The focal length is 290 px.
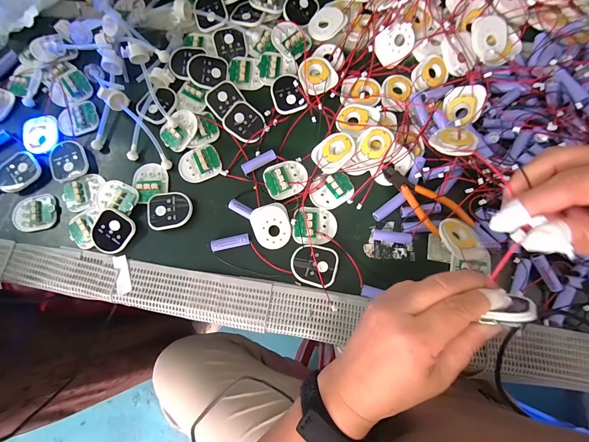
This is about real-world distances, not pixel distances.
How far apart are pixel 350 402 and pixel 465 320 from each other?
101 mm

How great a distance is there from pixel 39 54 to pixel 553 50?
724 mm

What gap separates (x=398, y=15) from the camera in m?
0.410

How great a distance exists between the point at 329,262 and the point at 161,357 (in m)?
0.380

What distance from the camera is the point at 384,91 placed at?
0.422m

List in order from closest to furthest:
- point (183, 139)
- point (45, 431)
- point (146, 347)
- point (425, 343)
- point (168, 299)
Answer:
1. point (425, 343)
2. point (168, 299)
3. point (183, 139)
4. point (146, 347)
5. point (45, 431)

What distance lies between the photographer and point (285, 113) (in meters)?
0.421

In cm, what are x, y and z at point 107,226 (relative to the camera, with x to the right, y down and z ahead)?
(-24.5, 0.7, 38.1)

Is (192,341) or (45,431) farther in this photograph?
(45,431)

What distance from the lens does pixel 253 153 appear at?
16.44 inches

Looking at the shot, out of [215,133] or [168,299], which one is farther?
[215,133]

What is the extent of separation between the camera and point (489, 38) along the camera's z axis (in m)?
0.412

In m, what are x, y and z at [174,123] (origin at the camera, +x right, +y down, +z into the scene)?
(-0.168, -0.136, 0.409)

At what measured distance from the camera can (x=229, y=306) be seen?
1.222 feet

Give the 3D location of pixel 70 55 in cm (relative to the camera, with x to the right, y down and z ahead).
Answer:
(-34.6, -25.5, 45.0)

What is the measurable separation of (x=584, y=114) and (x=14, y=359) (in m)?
0.812

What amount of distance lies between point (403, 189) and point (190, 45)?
37.9 cm

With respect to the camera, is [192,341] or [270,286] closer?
[270,286]

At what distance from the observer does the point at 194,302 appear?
374mm

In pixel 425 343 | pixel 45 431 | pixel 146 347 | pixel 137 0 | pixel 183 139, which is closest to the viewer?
pixel 425 343

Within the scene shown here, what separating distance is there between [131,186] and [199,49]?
226 millimetres

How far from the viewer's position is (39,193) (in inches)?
15.95

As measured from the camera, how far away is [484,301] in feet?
0.629
